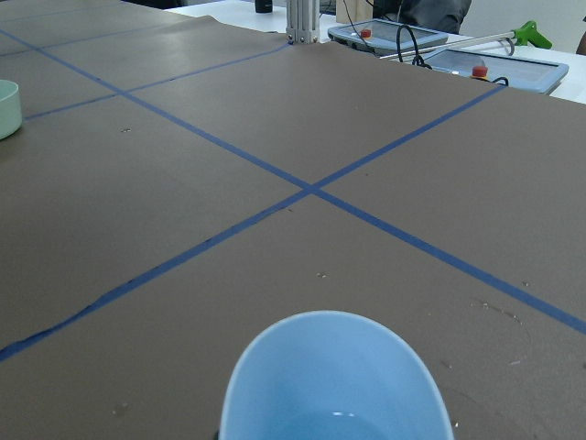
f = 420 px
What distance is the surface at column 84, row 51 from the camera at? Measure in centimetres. Roughly 84.5 centimetres from the viewpoint.
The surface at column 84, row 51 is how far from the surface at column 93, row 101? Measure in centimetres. 31.7 centimetres
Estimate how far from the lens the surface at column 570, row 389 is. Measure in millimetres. The depth is 225 millimetres.
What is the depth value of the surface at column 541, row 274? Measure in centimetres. Roughly 29.6 centimetres from the viewpoint.
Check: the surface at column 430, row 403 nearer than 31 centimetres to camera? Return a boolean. true
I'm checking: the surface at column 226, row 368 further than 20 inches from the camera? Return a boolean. false
